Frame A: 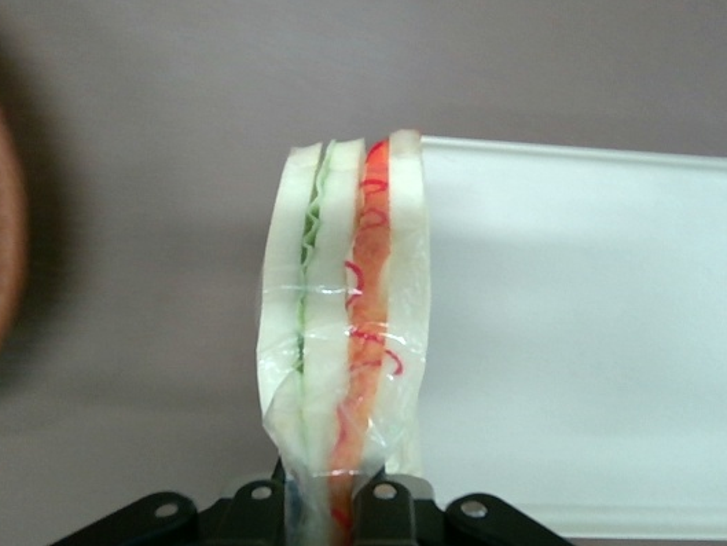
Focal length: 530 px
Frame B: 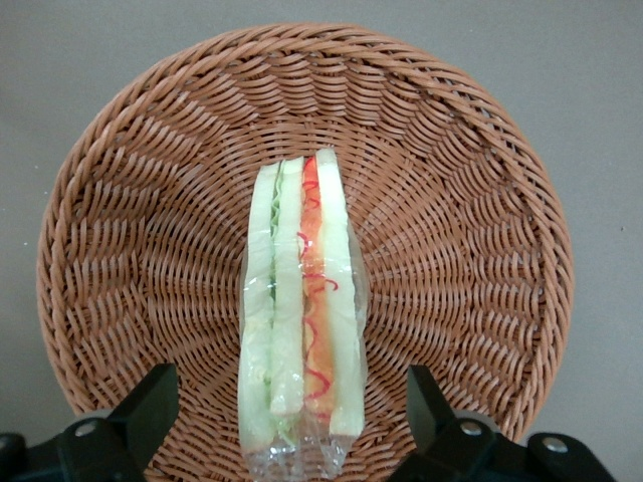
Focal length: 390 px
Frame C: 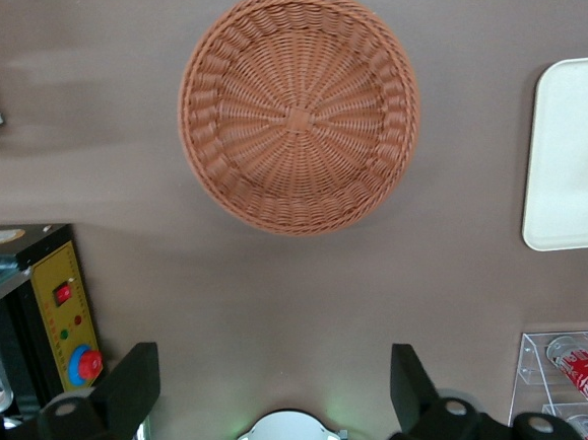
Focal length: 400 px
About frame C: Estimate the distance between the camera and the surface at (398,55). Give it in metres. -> 0.446
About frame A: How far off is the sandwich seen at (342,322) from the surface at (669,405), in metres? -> 0.314
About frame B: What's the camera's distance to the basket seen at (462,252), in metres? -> 0.250
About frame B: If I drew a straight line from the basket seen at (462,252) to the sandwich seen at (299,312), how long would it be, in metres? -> 0.134
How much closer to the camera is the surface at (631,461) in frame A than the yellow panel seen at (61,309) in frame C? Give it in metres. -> 0.194
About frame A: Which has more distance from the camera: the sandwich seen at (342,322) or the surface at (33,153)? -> surface at (33,153)
